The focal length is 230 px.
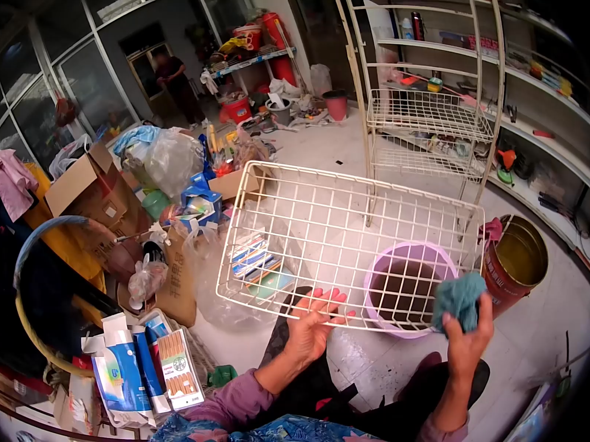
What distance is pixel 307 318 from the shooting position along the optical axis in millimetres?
329

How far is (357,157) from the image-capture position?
153.2cm

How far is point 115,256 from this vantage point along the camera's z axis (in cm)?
77.9

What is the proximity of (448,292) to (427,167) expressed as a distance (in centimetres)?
70.7

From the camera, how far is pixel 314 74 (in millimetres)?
2040

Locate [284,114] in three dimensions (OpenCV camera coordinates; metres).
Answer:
(-0.087, -1.043, 2.056)

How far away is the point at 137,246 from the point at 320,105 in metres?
2.140

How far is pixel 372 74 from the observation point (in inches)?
51.48

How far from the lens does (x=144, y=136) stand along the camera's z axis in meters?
1.309

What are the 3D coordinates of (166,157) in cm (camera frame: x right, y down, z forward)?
(-76.2, -38.3, 115.8)

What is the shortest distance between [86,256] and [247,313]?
3.983 feet

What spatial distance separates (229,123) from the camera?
2.615 m

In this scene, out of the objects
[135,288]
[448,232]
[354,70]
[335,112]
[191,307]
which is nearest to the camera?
[448,232]

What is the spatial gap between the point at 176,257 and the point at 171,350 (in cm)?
57.7

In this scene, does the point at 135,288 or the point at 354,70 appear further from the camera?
the point at 135,288

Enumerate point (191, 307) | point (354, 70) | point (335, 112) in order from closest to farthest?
point (354, 70) → point (191, 307) → point (335, 112)

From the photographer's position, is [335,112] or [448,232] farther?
[335,112]

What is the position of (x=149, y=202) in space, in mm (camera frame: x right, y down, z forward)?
(-1103, -136, 1468)

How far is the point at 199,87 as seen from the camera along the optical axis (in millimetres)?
4395

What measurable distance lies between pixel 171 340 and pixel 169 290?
33.9 cm

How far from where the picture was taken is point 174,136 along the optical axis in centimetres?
116.1

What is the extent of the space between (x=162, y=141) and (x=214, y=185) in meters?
0.436
